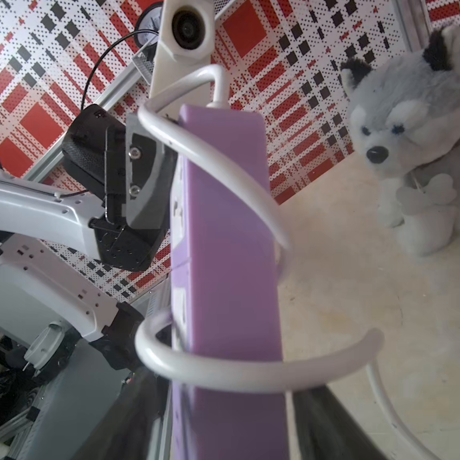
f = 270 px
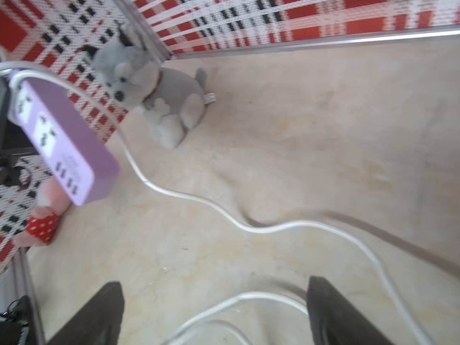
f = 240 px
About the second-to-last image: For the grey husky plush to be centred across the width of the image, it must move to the left.
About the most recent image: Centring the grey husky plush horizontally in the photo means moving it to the right.
